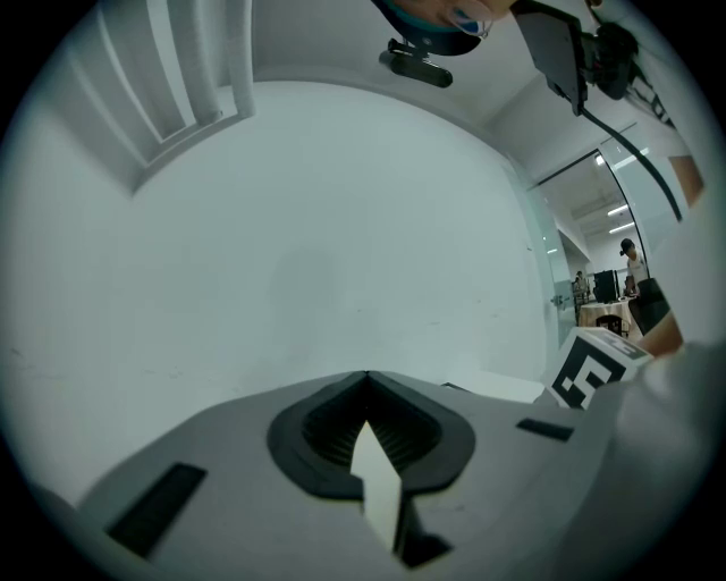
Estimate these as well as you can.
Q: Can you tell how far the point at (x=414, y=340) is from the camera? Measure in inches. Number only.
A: 19.6
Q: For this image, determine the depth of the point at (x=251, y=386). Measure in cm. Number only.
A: 36.3
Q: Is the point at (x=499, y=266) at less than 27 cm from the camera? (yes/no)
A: no
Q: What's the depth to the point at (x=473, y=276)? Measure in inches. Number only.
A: 23.3
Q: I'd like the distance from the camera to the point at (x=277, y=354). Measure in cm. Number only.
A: 39.5
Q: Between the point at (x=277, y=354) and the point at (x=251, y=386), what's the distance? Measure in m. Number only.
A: 0.116
